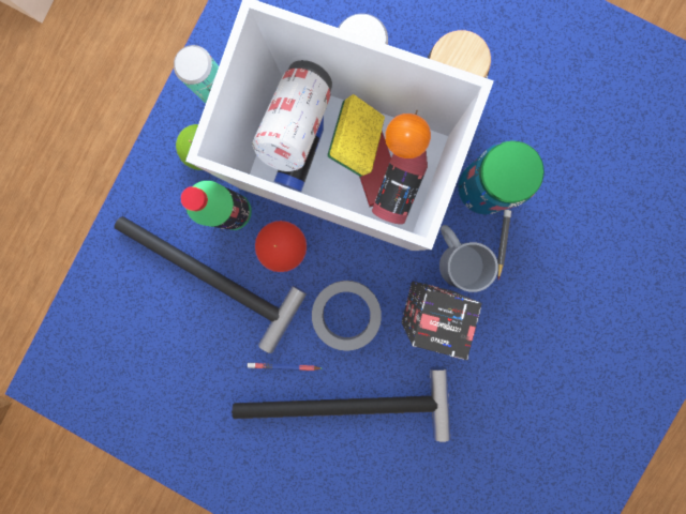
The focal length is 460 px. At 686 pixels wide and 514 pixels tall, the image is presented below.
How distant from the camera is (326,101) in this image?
631 millimetres

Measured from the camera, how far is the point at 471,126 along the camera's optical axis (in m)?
0.515

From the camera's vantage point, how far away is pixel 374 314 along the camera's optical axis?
718 millimetres

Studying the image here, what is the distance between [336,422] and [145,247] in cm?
42.5

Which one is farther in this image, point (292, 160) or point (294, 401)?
point (294, 401)

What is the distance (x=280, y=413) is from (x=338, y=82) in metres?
0.513

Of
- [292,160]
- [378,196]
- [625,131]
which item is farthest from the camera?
[625,131]

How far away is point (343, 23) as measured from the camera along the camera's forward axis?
24.89 inches

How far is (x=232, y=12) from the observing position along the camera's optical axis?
752 millimetres

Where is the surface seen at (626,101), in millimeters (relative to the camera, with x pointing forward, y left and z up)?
(719, -443, 244)

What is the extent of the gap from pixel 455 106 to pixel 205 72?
1.102 ft

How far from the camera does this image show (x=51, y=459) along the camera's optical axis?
1.538m

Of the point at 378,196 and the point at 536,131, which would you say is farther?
the point at 536,131

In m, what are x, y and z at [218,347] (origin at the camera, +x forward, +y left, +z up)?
(0.756, 0.205, -0.149)

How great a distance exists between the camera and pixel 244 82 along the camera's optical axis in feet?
1.952

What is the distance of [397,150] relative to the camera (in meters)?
0.595

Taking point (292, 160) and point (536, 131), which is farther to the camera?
point (536, 131)

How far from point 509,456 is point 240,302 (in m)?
0.493

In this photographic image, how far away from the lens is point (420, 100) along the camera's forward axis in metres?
0.621

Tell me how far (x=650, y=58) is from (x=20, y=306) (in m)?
1.826

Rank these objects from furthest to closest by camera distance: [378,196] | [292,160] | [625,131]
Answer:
[625,131] → [378,196] → [292,160]

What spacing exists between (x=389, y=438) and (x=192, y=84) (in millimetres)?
608

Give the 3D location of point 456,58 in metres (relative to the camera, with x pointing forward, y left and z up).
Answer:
(0.586, -0.144, 0.253)
